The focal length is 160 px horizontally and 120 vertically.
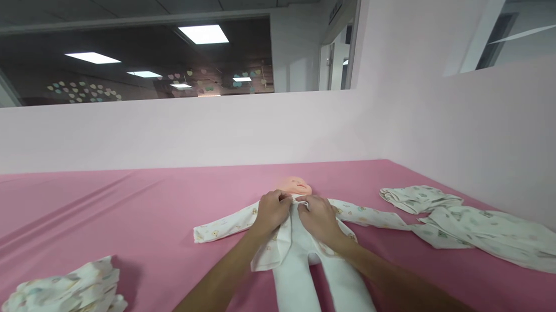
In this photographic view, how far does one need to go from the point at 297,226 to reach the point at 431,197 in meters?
0.458

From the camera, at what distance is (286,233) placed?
307mm

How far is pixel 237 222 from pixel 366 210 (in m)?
0.336

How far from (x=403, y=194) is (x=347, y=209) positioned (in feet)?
0.836

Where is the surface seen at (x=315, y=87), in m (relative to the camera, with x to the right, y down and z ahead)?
(0.452, -1.109, 1.964)

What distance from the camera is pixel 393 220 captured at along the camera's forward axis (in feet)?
1.415

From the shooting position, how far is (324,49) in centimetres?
170.3

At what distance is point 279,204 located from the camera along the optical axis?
34.9 centimetres

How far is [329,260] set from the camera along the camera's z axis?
278mm

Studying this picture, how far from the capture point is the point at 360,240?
385mm

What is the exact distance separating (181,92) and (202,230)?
2446 mm

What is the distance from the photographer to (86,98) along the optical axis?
2345 millimetres

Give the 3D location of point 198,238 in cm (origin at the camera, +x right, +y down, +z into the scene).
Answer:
(-19.1, 26.3, 37.3)

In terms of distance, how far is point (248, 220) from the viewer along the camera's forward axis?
40.2 cm

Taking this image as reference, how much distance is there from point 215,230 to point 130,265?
18.9 centimetres

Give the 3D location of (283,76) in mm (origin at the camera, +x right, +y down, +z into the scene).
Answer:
(55, -1278, 1923)

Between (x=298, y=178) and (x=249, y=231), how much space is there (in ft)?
0.904

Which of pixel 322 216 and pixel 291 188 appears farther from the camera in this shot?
pixel 291 188

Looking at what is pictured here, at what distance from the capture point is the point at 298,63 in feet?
6.016
